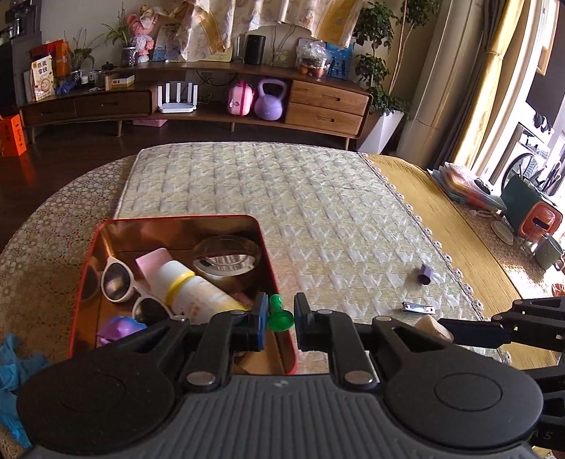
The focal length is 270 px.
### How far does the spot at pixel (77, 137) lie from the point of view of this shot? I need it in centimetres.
Around 141.4 cm

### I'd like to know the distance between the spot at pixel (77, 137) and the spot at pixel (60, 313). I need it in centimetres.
Around 185.0 cm

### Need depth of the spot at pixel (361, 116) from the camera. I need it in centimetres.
Around 159.1 cm

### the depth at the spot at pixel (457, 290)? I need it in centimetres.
Around 35.6 cm

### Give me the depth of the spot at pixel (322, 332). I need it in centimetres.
Around 9.2 cm

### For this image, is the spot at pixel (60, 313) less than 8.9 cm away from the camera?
No

